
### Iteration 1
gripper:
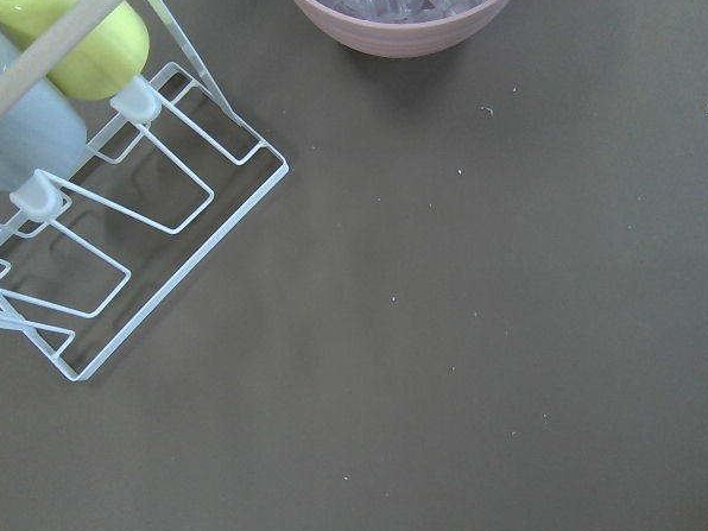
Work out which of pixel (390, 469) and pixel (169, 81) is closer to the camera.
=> pixel (390, 469)
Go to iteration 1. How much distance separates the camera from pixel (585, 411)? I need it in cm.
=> 38.3 cm

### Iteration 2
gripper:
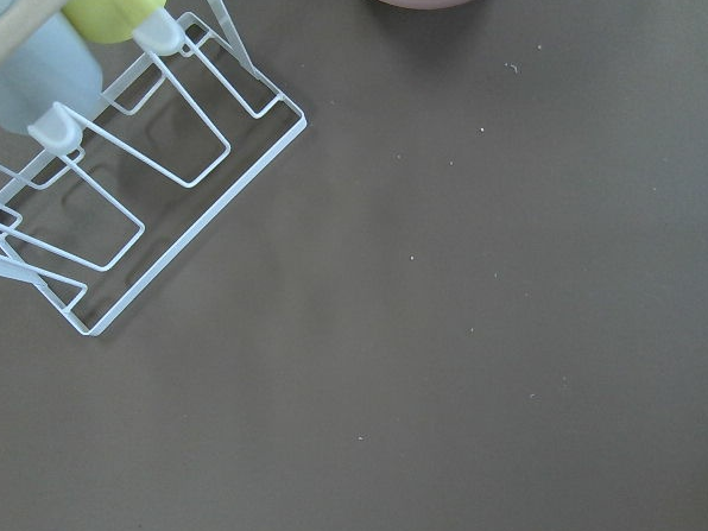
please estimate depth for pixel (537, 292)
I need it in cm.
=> 38.9 cm
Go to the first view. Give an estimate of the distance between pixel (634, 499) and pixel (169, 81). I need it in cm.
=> 46.3 cm
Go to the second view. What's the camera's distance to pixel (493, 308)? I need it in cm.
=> 38.9 cm

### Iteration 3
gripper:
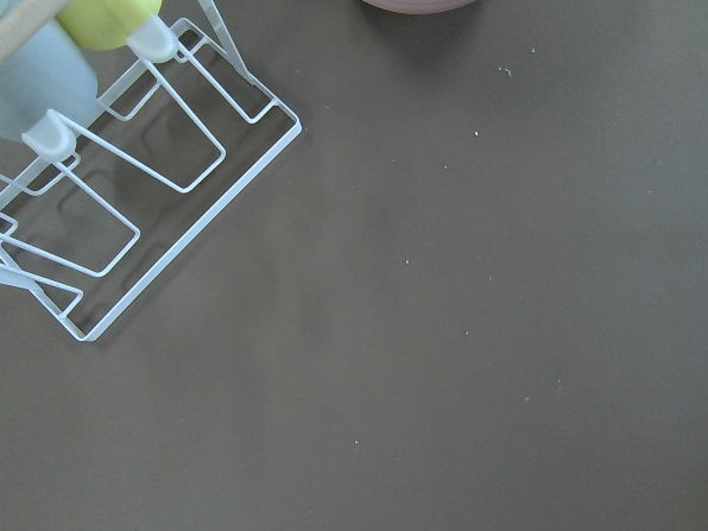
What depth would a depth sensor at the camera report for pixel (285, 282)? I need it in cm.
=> 40.1 cm
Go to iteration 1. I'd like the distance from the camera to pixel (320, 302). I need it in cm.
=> 40.8 cm
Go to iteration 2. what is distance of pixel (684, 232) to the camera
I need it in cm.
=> 39.1 cm
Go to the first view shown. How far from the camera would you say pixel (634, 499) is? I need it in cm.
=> 37.1 cm
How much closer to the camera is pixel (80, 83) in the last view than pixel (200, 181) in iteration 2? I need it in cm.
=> 8.0 cm
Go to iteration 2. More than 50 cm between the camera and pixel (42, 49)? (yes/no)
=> no
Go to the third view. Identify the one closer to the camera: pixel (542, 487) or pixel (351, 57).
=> pixel (542, 487)
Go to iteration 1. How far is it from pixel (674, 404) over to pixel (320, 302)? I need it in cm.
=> 25.8 cm
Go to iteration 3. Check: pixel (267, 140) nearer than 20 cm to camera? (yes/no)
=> no
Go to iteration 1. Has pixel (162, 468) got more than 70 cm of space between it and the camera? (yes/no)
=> no
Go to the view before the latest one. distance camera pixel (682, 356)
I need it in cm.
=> 37.6 cm
